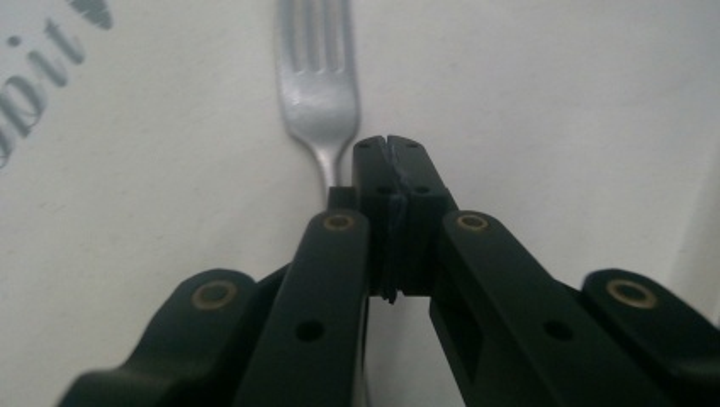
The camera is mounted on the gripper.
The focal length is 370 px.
From the viewpoint, the spot at <617, 26> is farther than the spot at <208, 77> by approximately 2.9 cm.
A string stretched from the spot at <228, 228> to the spot at <202, 280> would measure 4.1 cm.
The distance between the lens and the spot at <202, 280> is 6.6 cm.
From the lens, the spot at <637, 160> is about 13.5 cm away.
Comparing the spot at <702, 58> and the spot at <228, 228>, the more distant object is the spot at <702, 58>.
